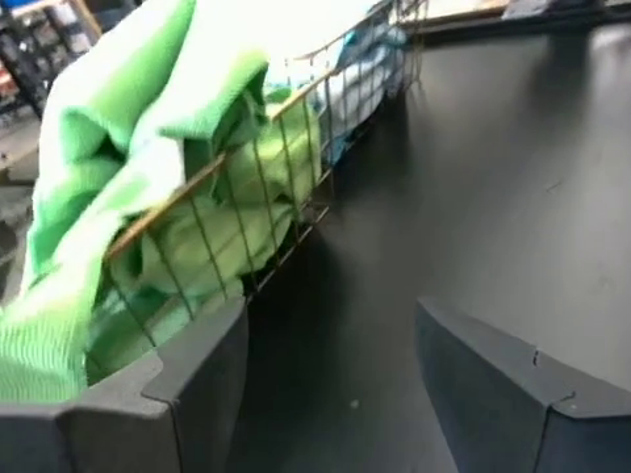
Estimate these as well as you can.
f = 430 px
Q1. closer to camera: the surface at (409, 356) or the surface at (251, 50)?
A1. surface at (251, 50)

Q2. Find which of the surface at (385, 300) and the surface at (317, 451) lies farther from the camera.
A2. surface at (385, 300)

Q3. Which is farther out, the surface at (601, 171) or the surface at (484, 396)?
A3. surface at (601, 171)

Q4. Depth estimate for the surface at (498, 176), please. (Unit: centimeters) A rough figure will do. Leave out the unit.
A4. 36

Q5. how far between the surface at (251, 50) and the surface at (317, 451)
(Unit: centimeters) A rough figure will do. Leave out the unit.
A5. 20

